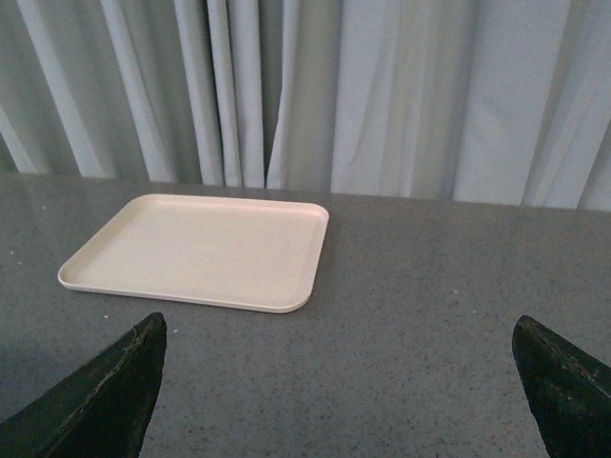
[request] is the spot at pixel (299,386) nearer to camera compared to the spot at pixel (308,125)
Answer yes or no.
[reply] yes
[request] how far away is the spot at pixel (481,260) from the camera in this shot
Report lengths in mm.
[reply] About 524 mm from the camera.
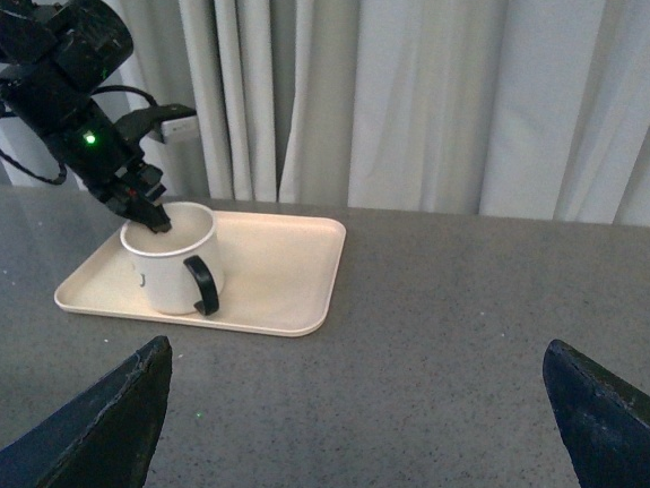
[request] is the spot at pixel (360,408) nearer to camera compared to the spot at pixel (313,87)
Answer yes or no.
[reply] yes
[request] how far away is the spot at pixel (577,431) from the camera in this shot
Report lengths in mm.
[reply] About 87 mm from the camera.
